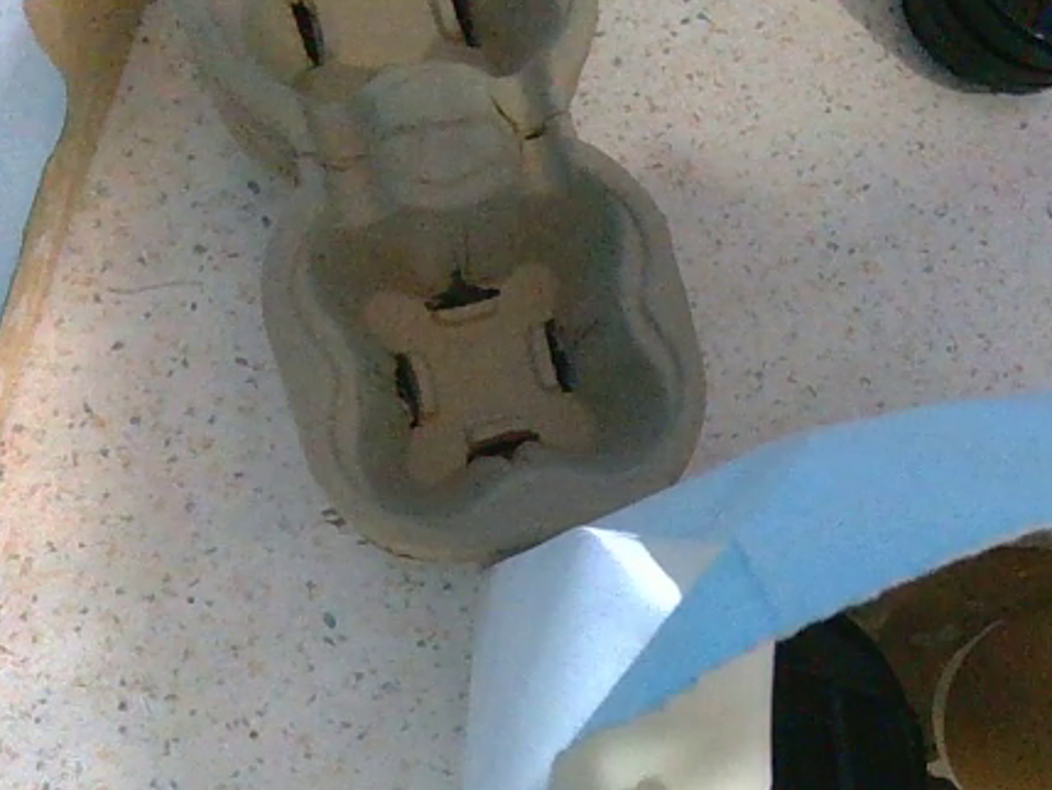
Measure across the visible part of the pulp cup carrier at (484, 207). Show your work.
True size: about 9.4 cm
Edges: (265, 272), (620, 167)
Size in pixels = sqrt((620 - 265)^2 + (272 - 167)^2) = 370 px
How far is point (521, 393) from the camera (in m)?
0.28
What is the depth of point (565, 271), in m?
0.28
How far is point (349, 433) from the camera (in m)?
0.23
